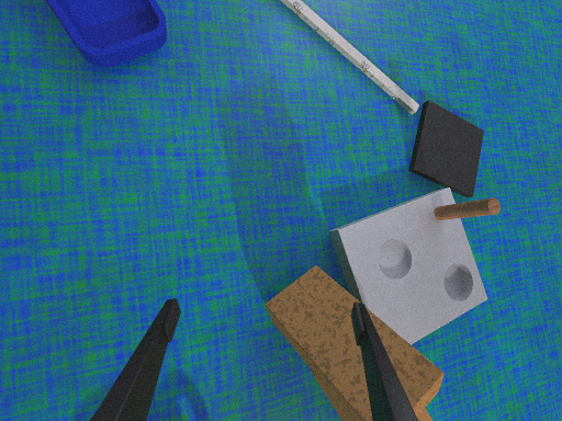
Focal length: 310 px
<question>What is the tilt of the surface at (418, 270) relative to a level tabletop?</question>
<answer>roughly 0°</answer>
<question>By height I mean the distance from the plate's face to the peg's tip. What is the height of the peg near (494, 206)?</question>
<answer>roughly 64 millimeters</answer>
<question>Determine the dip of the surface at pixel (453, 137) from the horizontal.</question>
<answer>roughly 0°</answer>
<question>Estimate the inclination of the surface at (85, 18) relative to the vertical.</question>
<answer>roughly 90°</answer>
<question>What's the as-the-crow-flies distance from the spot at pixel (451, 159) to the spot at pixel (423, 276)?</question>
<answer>roughly 154 millimeters</answer>
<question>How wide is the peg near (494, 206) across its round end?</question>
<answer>roughly 16 millimeters</answer>
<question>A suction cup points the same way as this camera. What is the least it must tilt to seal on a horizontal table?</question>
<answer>roughly 20°</answer>
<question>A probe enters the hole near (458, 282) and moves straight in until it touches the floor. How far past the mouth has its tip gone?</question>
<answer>roughly 13 millimeters</answer>
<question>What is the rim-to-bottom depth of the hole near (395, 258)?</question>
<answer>roughly 6 millimeters</answer>
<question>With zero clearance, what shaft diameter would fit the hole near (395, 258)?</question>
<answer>roughly 43 millimeters</answer>
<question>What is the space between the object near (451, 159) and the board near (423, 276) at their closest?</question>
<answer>roughly 8 millimeters</answer>
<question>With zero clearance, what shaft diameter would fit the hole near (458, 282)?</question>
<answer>roughly 43 millimeters</answer>
